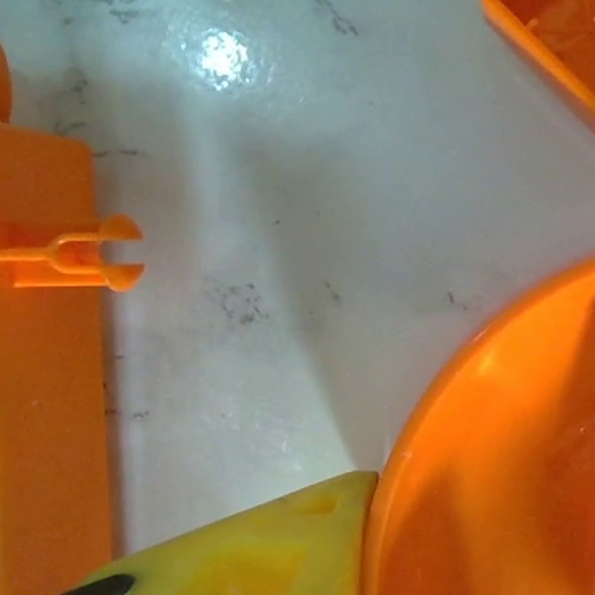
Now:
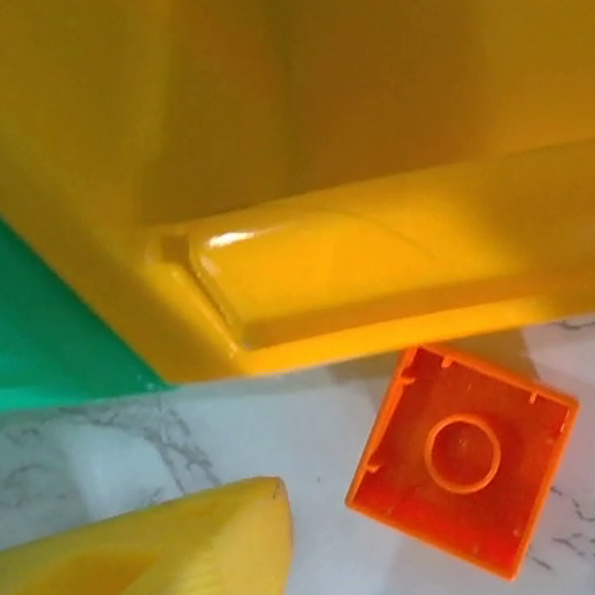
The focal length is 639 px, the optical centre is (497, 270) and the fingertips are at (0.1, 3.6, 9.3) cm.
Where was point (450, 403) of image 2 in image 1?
out of view
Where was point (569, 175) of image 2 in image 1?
out of view
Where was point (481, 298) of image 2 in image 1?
out of view
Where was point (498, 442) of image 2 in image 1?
out of view
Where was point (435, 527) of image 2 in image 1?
[579, 71]
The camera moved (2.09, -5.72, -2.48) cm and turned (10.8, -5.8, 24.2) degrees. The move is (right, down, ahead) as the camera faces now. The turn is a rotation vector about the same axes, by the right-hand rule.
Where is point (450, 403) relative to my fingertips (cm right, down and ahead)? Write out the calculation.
In image 1: out of view, so can't triangulate
Estimated depth ≈ 11.3 cm
Right of the camera = (x - centre x) * depth / focal length = (450 - 497) * 11.3 / 639 = -0.8 cm
Down from the camera = (y - centre y) * depth / focal length = (403 - 270) * 11.3 / 639 = 2.4 cm
Offset = (right, down, depth) - fingertips = (-0.8, 2.4, 11.3) - (0.1, 3.6, 9.3) = (-0.9, -1.2, 2.0) cm
Would closing now pinch that exact spot? no
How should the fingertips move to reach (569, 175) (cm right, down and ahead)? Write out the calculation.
In image 1: out of view, so can't triangulate
Estimated depth ≈ 7.5 cm
Right of the camera = (x - centre x) * depth / focal length = (569 - 497) * 7.5 / 639 = 0.8 cm
Down from the camera = (y - centre y) * depth / focal length = (175 - 270) * 7.5 / 639 = -1.1 cm
Offset = (right, down, depth) - fingertips = (0.8, -1.1, 7.5) - (0.1, 3.6, 9.3) = (0.7, -4.7, -1.8) cm
Would closing now pinch that exact spot? no
